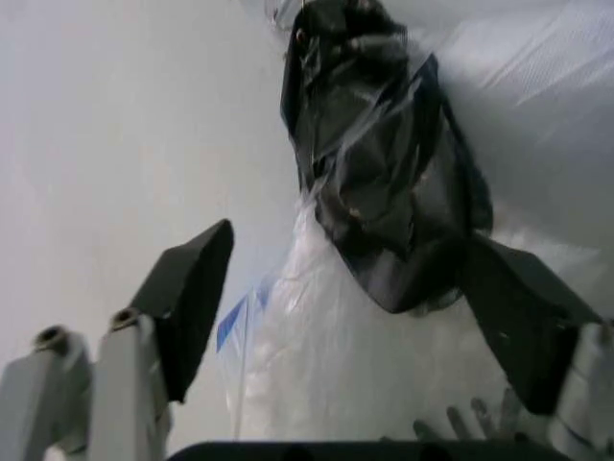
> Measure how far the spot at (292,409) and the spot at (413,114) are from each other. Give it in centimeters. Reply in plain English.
Looks like 13.4 centimeters.
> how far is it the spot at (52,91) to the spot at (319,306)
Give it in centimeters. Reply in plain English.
It's about 32.2 centimeters.
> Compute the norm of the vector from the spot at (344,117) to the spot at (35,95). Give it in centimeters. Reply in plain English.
About 35.4 centimeters, straight-line.
